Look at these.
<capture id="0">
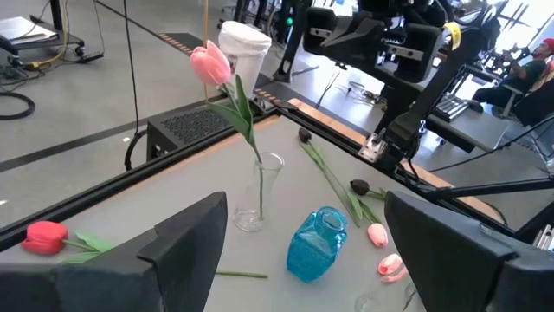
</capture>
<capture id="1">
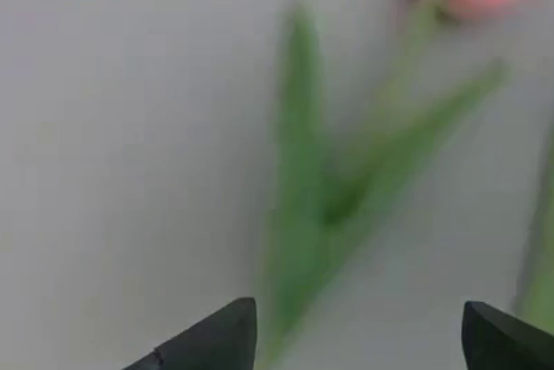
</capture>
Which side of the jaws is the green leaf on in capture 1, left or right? Right.
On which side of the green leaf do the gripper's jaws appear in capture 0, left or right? Right.
